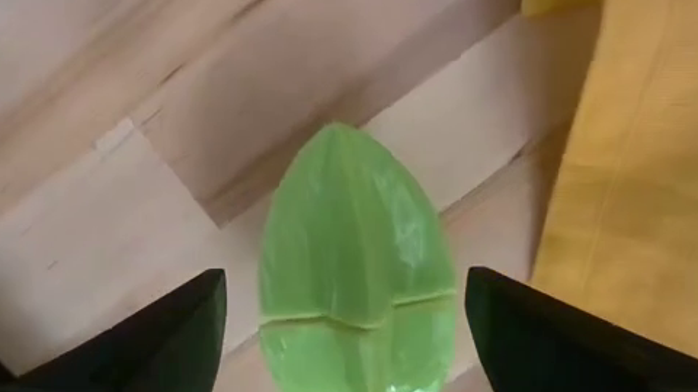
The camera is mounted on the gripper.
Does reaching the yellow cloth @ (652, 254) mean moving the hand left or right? right
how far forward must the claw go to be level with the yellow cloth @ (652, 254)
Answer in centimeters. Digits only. 2.2
